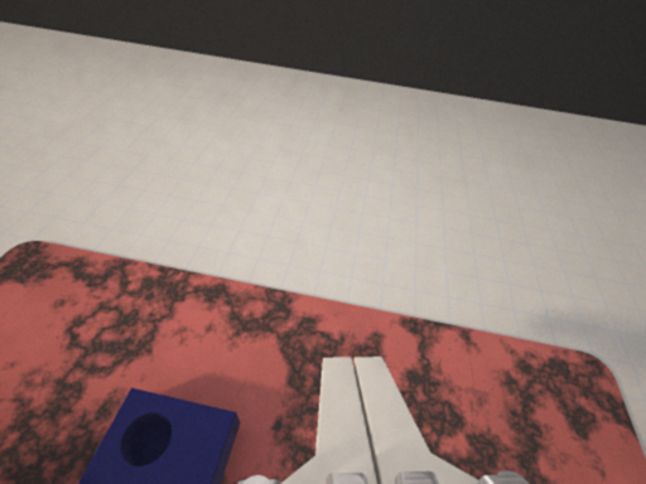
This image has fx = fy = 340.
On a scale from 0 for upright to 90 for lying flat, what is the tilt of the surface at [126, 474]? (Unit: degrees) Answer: 90 degrees.
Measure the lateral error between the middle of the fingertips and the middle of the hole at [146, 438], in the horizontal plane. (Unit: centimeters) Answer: 8 centimeters.
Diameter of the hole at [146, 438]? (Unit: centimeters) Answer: 2 centimeters.
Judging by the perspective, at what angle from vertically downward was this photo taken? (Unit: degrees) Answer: 41 degrees.
